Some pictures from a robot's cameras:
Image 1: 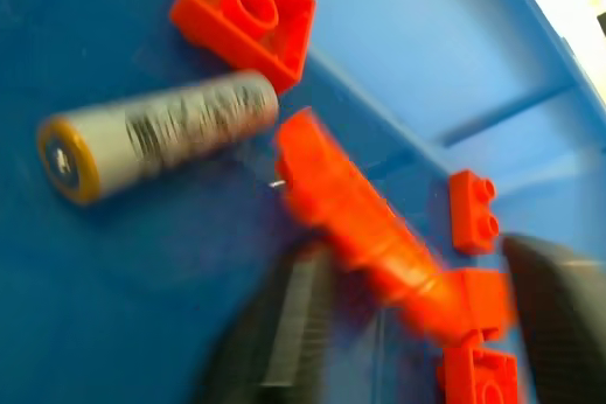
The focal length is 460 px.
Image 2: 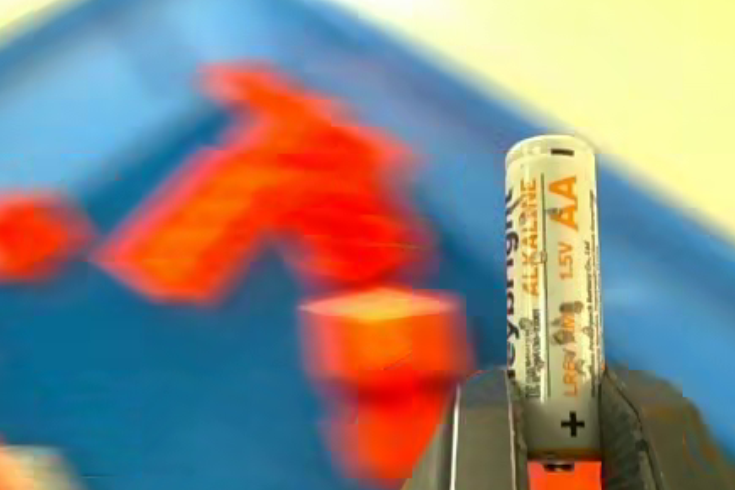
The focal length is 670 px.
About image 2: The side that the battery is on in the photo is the right.
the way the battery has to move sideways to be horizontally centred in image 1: right.
